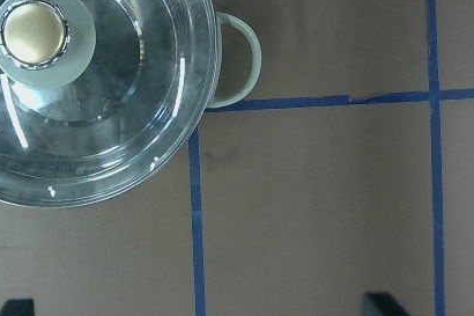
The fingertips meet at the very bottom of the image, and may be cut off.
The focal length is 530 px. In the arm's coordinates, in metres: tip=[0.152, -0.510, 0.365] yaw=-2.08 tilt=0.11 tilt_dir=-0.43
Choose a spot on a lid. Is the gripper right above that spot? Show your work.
Lid: pixel (54, 39)
Spot straight below the gripper: (171, 174)
Offset right in the image ≈ -0.072 m
Offset up in the image ≈ 0.105 m
Image right, in the arm's axes = (cos(yaw), sin(yaw)) = (cos(-2.08), sin(-2.08)) = (-0.487, -0.873)
Image up, in the arm's axes = (-sin(yaw), cos(yaw)) = (0.873, -0.487)
Move = offset right × image right + offset up × image up = -0.072 × (-0.487, -0.873) + 0.105 × (0.873, -0.487) = (0.127, 0.012) m
Goal = tip + move = (0.152, -0.510) + (0.127, 0.012) = (0.279, -0.498) m
Distance to move = √(0.127² + 0.012²) = 0.128 m
Lined up (within 0.02 m)? 0.128 ≥ 0.02, so no
